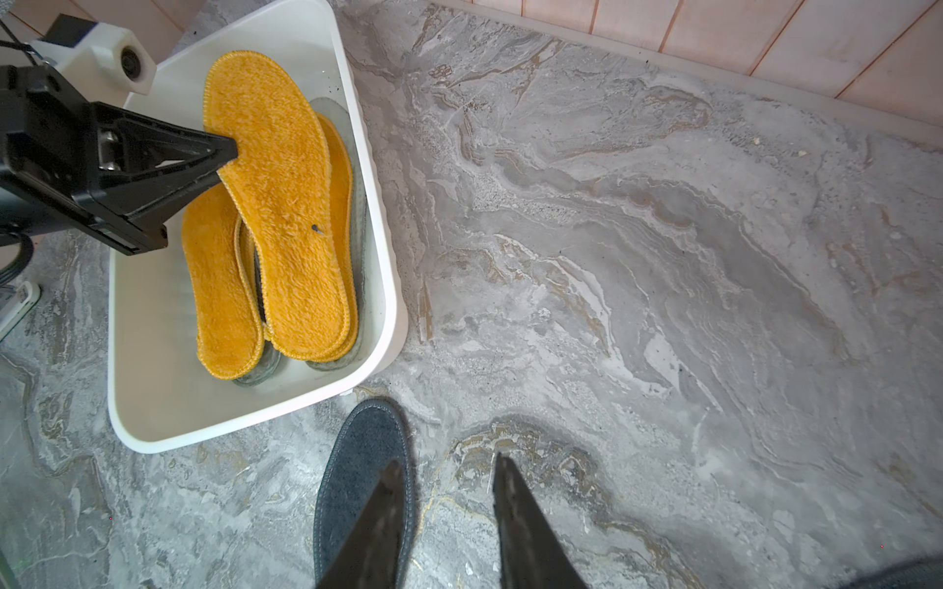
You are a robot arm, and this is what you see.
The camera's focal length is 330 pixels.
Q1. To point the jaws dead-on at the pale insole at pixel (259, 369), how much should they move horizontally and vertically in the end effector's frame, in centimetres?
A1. 17.5 centimetres left, then 10.3 centimetres down.

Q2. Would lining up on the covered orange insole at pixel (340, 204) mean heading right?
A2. No.

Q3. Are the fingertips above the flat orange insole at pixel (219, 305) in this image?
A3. No.

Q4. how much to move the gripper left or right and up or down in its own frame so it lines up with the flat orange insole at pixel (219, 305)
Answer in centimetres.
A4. 21.0 centimetres left, then 5.5 centimetres down.

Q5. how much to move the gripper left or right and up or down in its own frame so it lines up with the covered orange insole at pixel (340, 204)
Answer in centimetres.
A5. 9.9 centimetres left, then 2.3 centimetres up.

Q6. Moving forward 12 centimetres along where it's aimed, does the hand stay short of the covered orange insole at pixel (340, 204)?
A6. Yes.

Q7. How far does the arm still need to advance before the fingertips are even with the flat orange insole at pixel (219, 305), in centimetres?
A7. 19.4 centimetres.

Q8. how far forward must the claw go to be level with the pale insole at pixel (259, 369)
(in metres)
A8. 0.171 metres.

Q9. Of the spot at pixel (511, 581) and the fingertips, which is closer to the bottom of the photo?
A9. The spot at pixel (511, 581).

